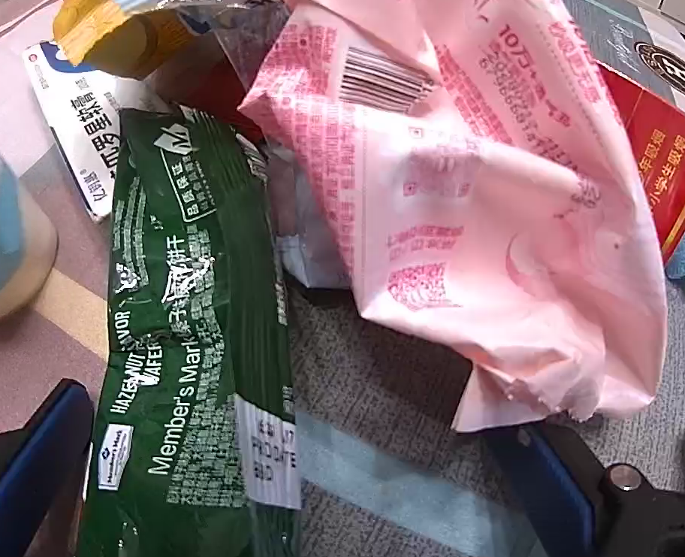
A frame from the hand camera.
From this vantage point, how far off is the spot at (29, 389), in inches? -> 4.1
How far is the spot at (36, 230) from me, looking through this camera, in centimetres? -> 11.6
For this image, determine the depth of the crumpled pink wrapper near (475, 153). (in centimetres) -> 7.4
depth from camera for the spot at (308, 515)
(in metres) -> 0.098
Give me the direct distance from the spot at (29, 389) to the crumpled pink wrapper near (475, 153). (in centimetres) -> 12.3
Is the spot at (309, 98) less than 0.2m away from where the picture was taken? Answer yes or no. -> yes
